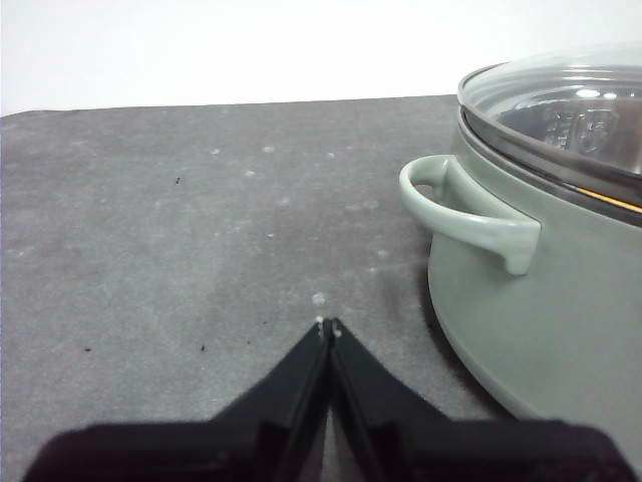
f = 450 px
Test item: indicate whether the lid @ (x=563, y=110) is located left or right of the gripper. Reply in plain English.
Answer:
To center on the lid @ (x=563, y=110), the arm must translate right.
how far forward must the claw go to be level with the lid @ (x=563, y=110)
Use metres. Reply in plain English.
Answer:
The forward distance from the fingertips along the gripper's pointing direction to the lid @ (x=563, y=110) is 0.201 metres.
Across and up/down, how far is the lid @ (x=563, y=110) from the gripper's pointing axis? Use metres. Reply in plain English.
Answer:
To center the lid @ (x=563, y=110) on the tool axis, the gripper moves 0.156 metres right and 0.047 metres up.
